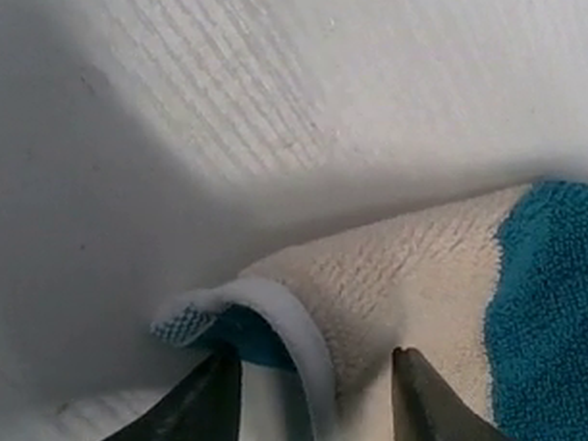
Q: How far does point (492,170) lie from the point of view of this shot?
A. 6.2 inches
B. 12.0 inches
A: A.
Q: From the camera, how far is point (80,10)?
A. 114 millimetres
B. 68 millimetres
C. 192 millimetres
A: A.
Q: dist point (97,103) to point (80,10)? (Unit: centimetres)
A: 1.4 centimetres.
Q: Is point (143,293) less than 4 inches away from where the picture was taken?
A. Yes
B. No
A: B.
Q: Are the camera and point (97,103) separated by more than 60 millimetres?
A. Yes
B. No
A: A.
